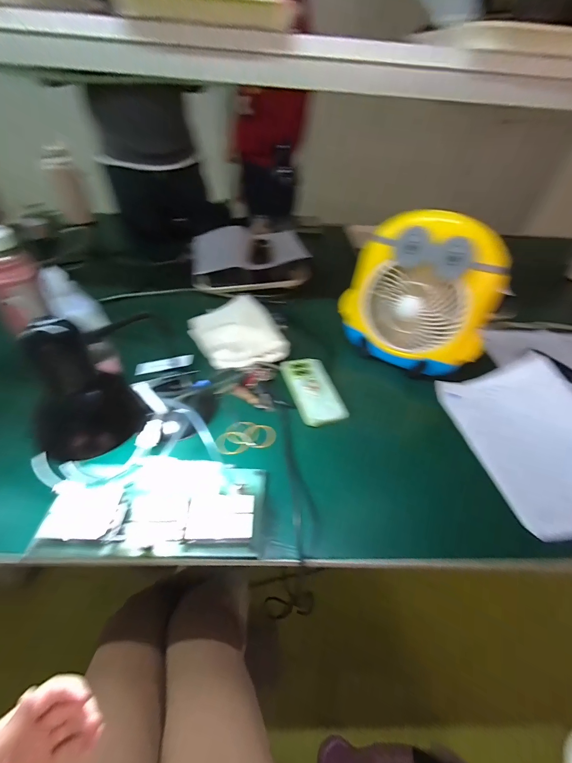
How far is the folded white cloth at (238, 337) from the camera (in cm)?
67.7
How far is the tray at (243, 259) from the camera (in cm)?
89.5
